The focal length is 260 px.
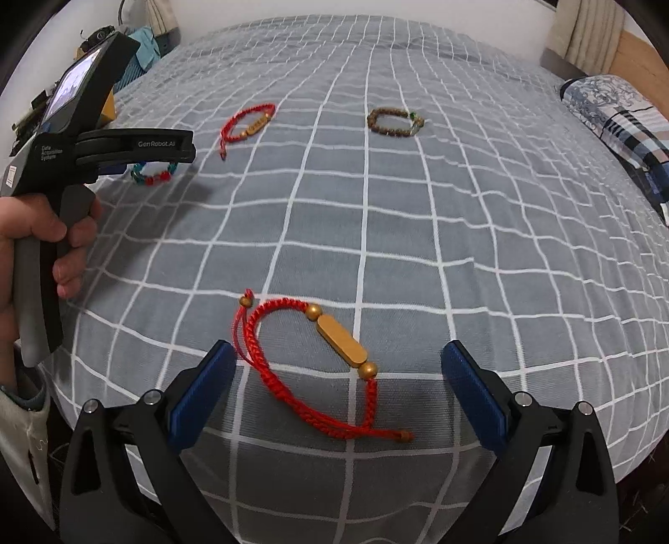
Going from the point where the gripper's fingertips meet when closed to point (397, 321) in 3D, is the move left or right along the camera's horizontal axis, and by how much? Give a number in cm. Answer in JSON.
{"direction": "right", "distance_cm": 2.7}

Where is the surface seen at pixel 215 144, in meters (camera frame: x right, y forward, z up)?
(-0.125, 0.211, 0.127)

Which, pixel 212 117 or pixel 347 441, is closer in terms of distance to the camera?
pixel 347 441

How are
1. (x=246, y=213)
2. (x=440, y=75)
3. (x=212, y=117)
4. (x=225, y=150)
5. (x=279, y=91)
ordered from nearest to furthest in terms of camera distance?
(x=246, y=213) < (x=225, y=150) < (x=212, y=117) < (x=279, y=91) < (x=440, y=75)

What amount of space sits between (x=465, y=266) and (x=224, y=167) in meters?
0.204

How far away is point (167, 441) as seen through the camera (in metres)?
0.045

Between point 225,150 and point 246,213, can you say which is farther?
point 225,150

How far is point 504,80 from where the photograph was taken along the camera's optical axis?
18.94 inches

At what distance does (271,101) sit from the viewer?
25.3cm

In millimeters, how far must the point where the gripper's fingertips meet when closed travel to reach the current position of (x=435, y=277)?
64

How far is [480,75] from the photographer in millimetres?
465

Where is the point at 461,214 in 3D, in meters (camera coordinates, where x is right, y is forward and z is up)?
(0.088, 0.172, 0.043)

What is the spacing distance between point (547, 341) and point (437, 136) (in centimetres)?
21.2

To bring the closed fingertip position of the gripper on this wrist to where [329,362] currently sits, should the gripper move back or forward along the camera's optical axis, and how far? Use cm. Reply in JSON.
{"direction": "back", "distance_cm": 1.8}

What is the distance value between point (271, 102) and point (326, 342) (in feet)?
0.928

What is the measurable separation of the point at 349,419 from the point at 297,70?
52.8 centimetres

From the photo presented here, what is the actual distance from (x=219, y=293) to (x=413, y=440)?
124 mm

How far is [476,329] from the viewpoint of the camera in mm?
123

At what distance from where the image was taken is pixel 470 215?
0.566 feet

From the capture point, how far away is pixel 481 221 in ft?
0.559

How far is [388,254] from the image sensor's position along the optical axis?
151 mm

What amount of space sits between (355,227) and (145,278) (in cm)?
14.9

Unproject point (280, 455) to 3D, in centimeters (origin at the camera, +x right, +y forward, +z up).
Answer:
(-2.5, 8.5, -7.5)

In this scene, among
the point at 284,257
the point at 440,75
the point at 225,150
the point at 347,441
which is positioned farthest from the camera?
the point at 440,75

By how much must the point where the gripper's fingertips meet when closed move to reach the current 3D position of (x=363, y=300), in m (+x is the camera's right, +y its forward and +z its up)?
(0.010, 0.003, 0.022)

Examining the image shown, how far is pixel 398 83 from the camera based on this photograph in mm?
324

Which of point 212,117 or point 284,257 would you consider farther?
point 212,117
